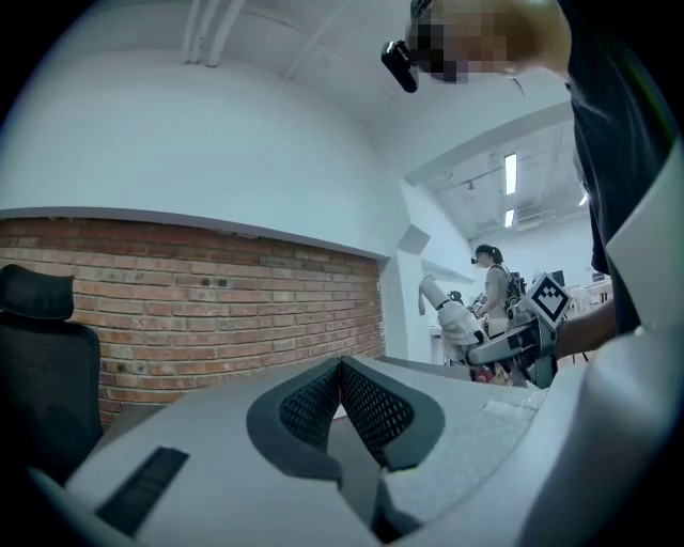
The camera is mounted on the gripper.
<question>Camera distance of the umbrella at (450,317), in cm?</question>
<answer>23.1 cm.</answer>
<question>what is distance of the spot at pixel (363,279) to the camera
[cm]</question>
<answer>119.0 cm.</answer>
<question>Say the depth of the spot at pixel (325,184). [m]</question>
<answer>0.922 m.</answer>
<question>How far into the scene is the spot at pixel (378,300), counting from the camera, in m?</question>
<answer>1.251 m.</answer>
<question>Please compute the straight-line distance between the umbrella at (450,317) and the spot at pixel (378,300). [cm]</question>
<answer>103.6 cm.</answer>
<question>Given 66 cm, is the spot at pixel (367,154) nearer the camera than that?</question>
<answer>No.</answer>
